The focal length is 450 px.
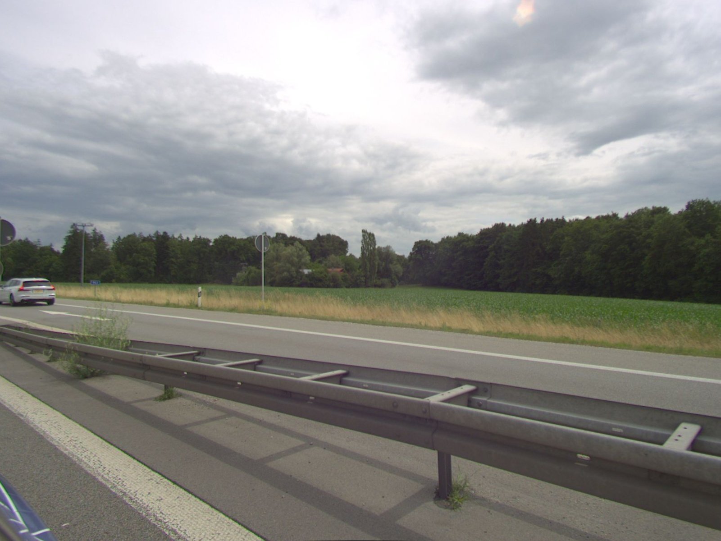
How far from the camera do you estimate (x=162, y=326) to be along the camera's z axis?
1406 cm

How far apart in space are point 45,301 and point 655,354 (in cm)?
2431

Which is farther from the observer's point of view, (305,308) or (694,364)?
(305,308)

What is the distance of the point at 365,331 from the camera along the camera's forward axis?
12.8 m

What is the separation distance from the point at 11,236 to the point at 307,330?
8884 mm

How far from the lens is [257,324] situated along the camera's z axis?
1473 cm

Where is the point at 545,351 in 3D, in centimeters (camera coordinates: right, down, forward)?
(383, 163, 931)

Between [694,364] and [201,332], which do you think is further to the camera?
[201,332]

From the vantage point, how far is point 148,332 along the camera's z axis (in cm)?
1244

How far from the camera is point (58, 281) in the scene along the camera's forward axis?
74.5ft

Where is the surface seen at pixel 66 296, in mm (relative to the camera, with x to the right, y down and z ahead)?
(-14510, 1268, 22159)

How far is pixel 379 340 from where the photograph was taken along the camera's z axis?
11.0 meters

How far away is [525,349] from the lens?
9422mm

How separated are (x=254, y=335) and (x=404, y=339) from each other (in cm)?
385

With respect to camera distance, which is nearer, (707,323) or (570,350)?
(570,350)

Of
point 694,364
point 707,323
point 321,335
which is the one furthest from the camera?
point 707,323

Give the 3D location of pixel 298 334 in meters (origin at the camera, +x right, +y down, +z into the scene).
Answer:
(-1.62, 1.64, 11.78)

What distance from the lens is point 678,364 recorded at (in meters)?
7.76

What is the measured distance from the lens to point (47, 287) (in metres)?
21.6

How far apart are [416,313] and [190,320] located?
57.5 ft

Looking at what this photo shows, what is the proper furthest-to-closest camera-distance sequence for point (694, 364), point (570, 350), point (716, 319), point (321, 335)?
point (716, 319) > point (321, 335) > point (570, 350) > point (694, 364)

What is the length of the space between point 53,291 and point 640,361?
24.1 m

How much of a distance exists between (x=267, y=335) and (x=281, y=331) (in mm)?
1077
